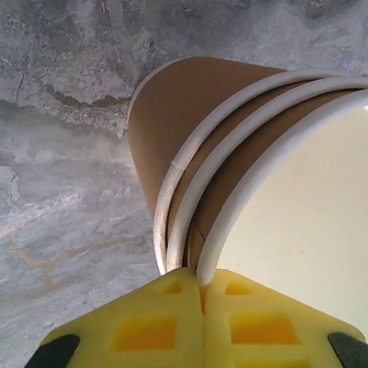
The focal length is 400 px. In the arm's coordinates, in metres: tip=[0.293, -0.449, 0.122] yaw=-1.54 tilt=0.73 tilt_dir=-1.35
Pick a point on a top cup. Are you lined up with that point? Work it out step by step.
Top cup: at (342, 193)
Where the gripper would land if lowered straight down: (41, 170)
Gap right in the image ~ 0.064 m
Gap up in the image ~ 0.004 m
Image right, in the arm's axes = (cos(yaw), sin(yaw)) = (cos(-1.54), sin(-1.54)) = (0.031, -1.000)
Image up, in the arm's axes = (-sin(yaw), cos(yaw)) = (1.000, 0.031)
Move = gap right * image right + gap up * image up = 0.064 * (0.031, -1.000) + 0.004 * (1.000, 0.031) = (0.006, -0.064) m
Goal = tip + move = (0.293, -0.449) + (0.006, -0.064) = (0.299, -0.513) m
Length of the move = sqrt(0.006**2 + (-0.064)**2) = 0.064 m
Lined up (within 0.02 m)? 0.064 >= 0.02, so no
